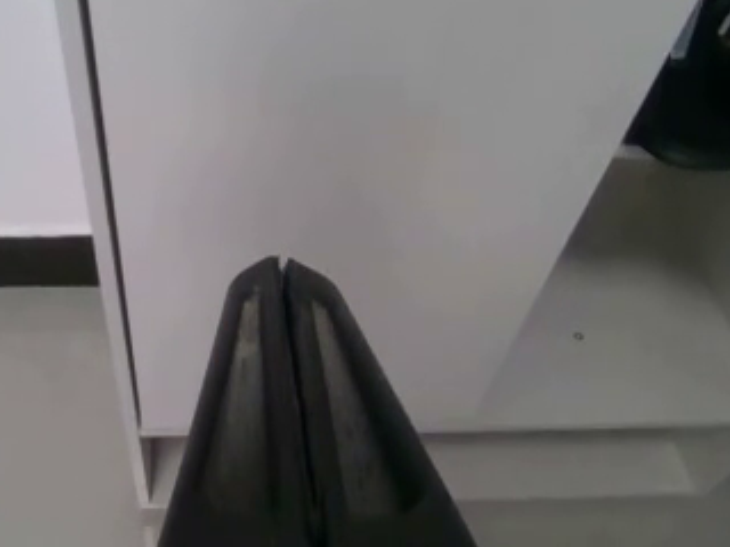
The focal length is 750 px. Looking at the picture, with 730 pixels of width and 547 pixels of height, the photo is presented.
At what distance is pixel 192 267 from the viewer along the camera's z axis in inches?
12.71

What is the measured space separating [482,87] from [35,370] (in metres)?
0.42

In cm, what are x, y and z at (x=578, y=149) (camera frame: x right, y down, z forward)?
(7.9, -4.8, 31.0)

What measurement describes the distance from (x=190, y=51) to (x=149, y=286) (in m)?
0.12

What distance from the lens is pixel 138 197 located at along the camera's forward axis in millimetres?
287

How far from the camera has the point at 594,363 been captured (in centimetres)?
52.4

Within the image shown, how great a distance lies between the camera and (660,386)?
524 mm

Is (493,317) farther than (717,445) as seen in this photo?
No

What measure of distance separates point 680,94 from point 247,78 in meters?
0.22

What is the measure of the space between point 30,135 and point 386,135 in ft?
1.06

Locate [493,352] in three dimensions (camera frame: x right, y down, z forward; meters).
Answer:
(0.065, 0.042, 0.412)

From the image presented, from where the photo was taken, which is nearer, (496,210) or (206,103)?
(206,103)

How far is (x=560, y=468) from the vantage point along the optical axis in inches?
23.78

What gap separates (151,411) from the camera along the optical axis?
1.326 feet

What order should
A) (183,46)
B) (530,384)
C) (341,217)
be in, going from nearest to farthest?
1. (183,46)
2. (341,217)
3. (530,384)

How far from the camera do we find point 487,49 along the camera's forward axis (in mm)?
271

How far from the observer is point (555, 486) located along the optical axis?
596 mm

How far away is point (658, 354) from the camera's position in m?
0.54

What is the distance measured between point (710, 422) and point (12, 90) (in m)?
0.51

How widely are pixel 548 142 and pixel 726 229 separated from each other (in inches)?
11.99

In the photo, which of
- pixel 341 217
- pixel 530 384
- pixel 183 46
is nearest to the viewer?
pixel 183 46

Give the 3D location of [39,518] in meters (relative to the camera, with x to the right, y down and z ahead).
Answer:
(-0.229, 0.173, 0.486)

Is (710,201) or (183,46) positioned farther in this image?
(710,201)
